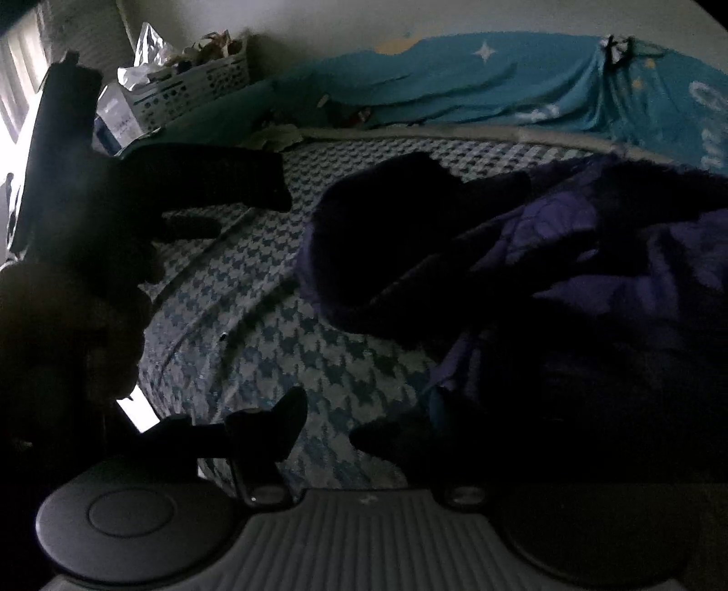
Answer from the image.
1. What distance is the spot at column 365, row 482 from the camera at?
That's 155 mm.
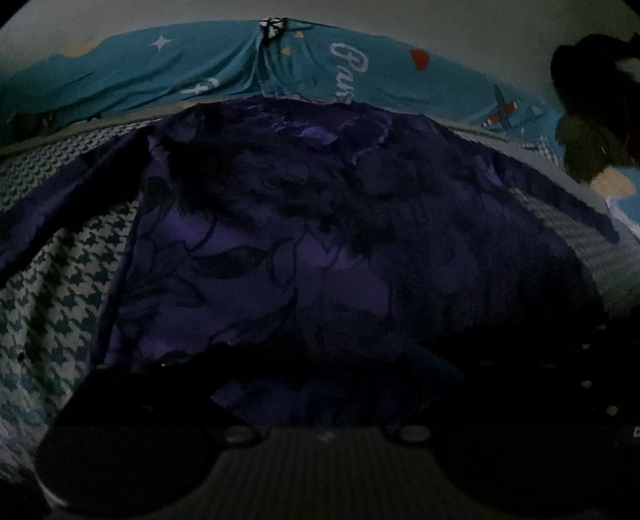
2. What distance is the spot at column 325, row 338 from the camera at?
That's 162 mm.
